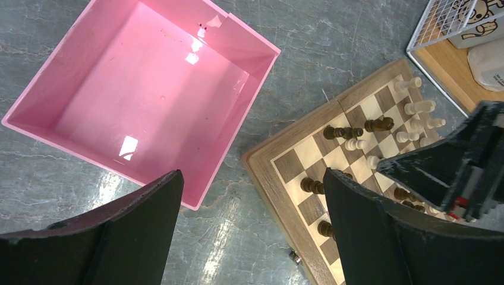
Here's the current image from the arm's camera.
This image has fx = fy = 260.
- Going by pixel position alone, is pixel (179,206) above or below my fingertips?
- below
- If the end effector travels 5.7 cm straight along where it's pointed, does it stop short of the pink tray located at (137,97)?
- yes
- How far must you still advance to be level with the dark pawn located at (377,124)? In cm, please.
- 14.2 cm
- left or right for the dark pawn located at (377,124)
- right
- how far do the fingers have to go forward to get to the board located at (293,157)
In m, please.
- 0.100 m
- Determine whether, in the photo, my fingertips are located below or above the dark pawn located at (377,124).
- below
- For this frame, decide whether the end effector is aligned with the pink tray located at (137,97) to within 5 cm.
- no
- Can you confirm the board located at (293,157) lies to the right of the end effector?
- yes
